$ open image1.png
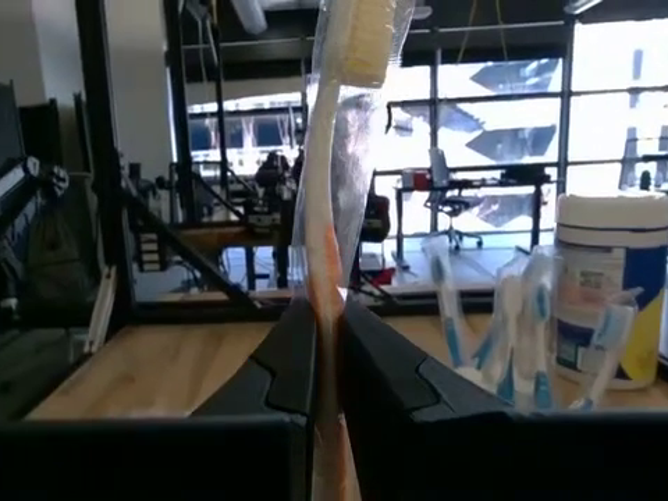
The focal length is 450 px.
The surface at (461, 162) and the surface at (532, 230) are 1.0 meters apart.
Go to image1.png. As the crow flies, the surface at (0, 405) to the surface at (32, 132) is 3.8 meters.
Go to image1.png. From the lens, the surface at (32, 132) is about 3.4 meters away.
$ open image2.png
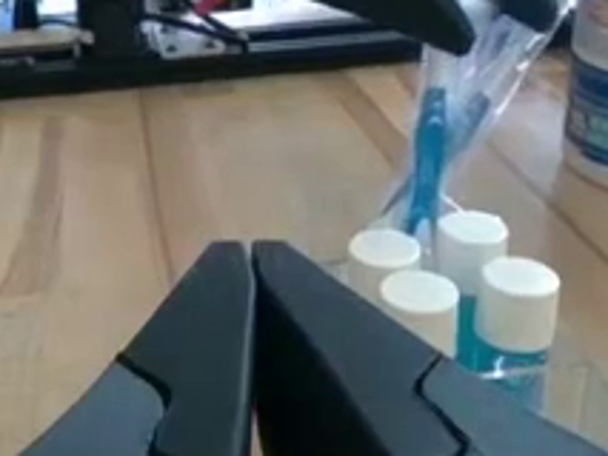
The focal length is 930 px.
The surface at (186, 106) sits 0.7 meters from the camera.
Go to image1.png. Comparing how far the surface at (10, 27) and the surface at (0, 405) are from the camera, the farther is the surface at (10, 27).
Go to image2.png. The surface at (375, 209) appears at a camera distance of 0.5 meters.
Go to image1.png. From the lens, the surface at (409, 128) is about 4.6 meters away.
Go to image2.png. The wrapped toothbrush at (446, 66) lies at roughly 0.3 meters from the camera.
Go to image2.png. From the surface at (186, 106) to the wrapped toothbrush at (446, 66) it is 0.4 meters.
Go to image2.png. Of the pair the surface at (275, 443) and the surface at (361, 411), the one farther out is the surface at (275, 443).
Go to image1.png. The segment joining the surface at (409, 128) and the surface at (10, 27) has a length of 3.6 meters.
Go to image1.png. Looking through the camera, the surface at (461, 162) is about 4.7 meters away.
